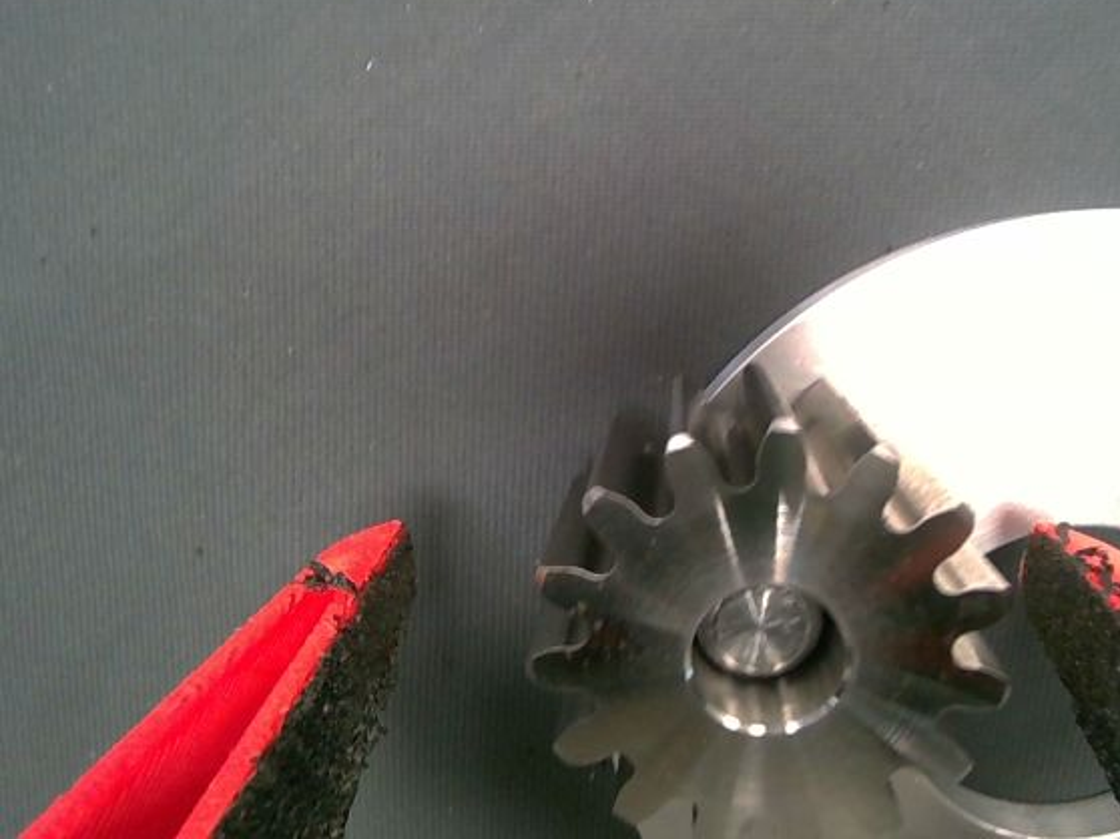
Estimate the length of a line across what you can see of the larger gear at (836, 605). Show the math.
Physical size ≈ 4.4 cm
Edges: (556, 605), (1002, 605)
Apparent size = 1002 − 556 = 446 px
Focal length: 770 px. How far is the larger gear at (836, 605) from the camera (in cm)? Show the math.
Distance = focal length × physical size / apparent size = 770 × 4.4 / 446 = 7.6 cm
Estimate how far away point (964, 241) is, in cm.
10.0
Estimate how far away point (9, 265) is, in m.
0.12
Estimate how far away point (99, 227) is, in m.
0.11
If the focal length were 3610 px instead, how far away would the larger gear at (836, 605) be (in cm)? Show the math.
Distance = focal length × physical size / apparent size = 3610 × 4.4 / 446 = 35.6 cm
